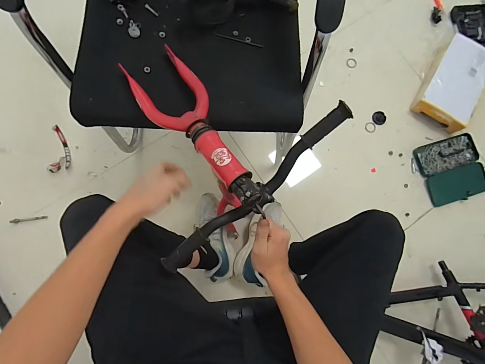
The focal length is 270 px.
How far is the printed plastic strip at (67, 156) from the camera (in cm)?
96.6
